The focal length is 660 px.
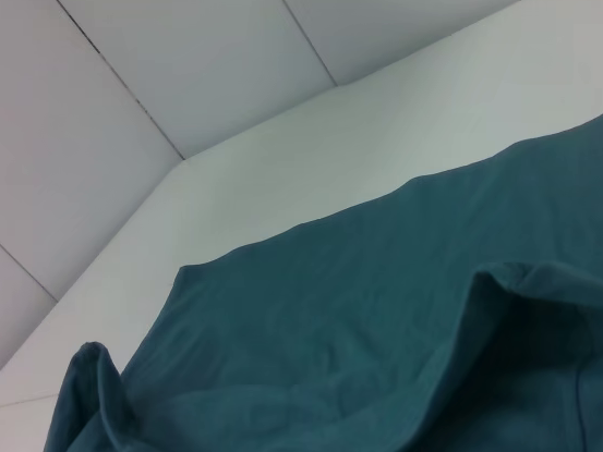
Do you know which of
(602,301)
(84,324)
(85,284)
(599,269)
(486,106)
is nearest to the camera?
(602,301)

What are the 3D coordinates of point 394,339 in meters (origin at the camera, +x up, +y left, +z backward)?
(-0.080, -0.065, -0.465)

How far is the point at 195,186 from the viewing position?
3.630 ft

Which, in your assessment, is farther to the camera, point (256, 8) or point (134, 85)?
point (134, 85)

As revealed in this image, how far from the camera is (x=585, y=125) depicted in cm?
54.3

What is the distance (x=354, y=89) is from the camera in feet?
3.321

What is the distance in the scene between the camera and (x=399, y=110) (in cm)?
82.6

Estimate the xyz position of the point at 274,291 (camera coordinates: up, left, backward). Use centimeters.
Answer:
(-6.3, 2.6, -63.1)

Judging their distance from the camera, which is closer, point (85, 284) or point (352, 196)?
point (352, 196)

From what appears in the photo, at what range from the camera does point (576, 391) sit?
0.334m

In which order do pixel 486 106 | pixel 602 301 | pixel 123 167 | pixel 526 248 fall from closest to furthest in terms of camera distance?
pixel 602 301 < pixel 526 248 < pixel 486 106 < pixel 123 167

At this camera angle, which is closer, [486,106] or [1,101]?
[486,106]

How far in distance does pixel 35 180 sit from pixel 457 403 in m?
0.908

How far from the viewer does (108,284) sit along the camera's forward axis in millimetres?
961

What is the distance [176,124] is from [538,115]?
2.697ft

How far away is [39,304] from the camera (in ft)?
3.475

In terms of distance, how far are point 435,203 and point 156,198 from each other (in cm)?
71.9

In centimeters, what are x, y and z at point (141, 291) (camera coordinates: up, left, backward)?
(-8.4, 20.5, -85.4)

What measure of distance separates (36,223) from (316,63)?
519mm

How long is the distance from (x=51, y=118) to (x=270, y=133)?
1.239ft

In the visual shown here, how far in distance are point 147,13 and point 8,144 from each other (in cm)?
31.7

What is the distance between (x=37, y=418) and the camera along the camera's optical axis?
730 mm

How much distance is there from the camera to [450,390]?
371 mm
